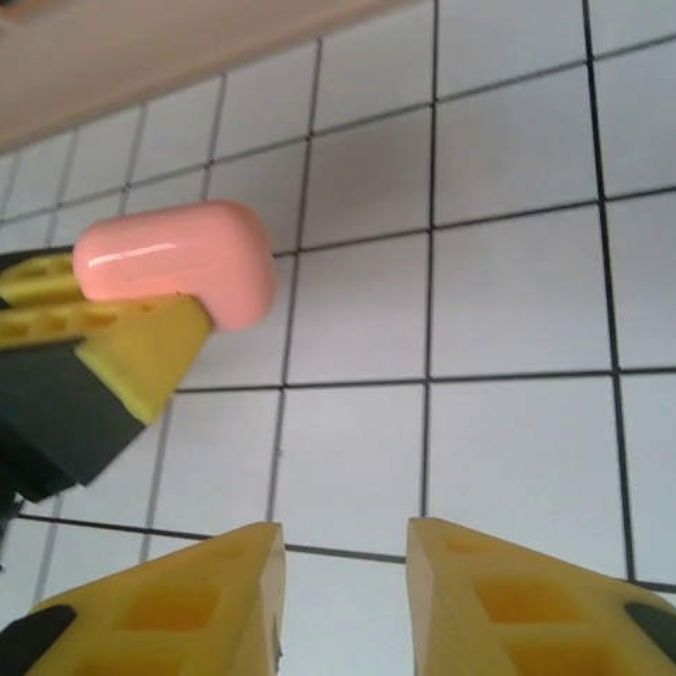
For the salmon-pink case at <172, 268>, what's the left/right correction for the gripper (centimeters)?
5.0 centimeters to the left

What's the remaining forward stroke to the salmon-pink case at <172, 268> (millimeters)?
Approx. 88 millimeters

